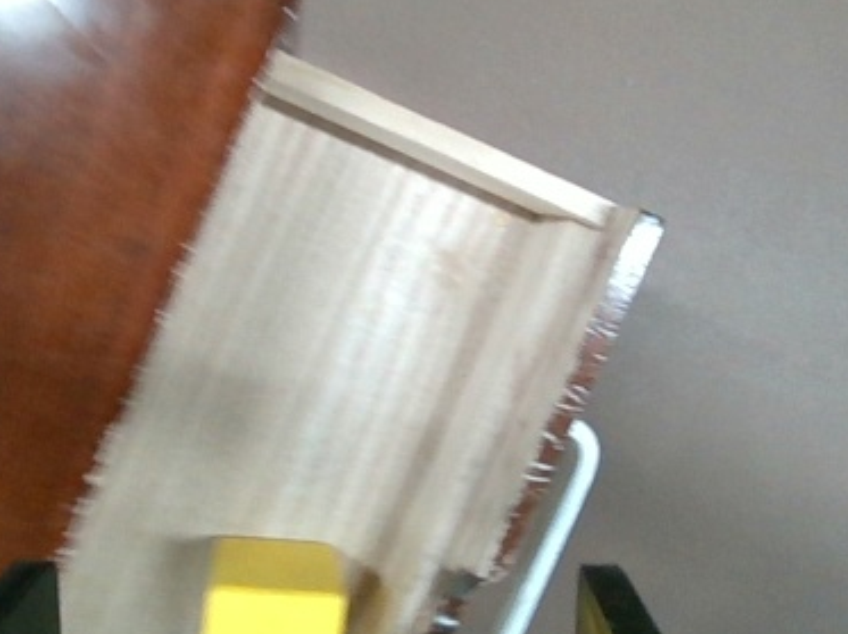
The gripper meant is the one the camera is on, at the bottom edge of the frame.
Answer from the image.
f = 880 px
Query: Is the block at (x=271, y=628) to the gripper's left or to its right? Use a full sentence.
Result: Measured against the claw, the block at (x=271, y=628) lies left.
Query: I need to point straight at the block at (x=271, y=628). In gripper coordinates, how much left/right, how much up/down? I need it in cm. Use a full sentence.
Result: Aligning the claw with the block at (x=271, y=628) in the end effector's frame takes 2.7 cm left and 7.7 cm down.
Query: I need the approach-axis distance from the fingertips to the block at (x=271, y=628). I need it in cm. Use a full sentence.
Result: The axial distance from the jaws to the block at (x=271, y=628) is 14.6 cm.
